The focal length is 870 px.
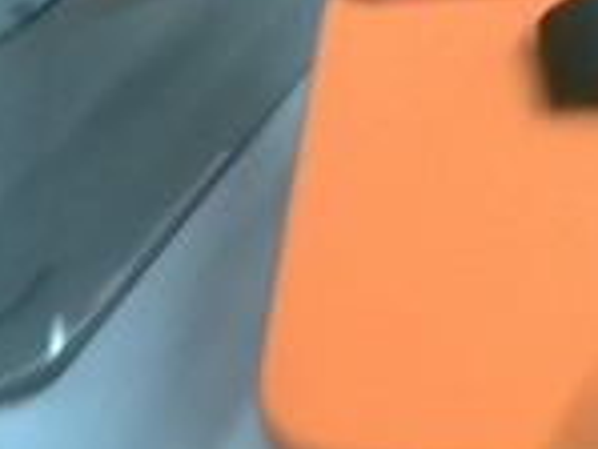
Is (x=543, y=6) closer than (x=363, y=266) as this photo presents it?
No

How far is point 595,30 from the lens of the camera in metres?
0.147

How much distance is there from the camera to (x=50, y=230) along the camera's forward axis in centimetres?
15.4

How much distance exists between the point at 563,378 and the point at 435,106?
5.3 cm

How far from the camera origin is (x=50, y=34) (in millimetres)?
121

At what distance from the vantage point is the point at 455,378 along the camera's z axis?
118 millimetres

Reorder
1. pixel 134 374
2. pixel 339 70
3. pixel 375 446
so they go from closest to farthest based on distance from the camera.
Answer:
1. pixel 375 446
2. pixel 339 70
3. pixel 134 374

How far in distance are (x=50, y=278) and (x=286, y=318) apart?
6.2 cm

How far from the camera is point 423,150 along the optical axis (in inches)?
5.67

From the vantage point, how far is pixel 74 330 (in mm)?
194

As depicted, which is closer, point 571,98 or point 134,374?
point 571,98

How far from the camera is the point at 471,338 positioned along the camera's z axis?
0.400 ft

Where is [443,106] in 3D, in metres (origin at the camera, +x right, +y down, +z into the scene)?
(0.024, -0.019, 0.150)

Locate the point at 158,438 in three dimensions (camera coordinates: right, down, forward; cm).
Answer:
(-3.1, 4.7, 18.4)

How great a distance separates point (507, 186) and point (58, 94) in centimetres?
7.0

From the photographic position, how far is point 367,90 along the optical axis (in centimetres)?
15.4

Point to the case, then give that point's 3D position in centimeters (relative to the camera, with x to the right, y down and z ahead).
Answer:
(531, 210), at (3.5, -0.2, 13.5)

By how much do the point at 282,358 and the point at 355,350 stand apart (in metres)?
0.010
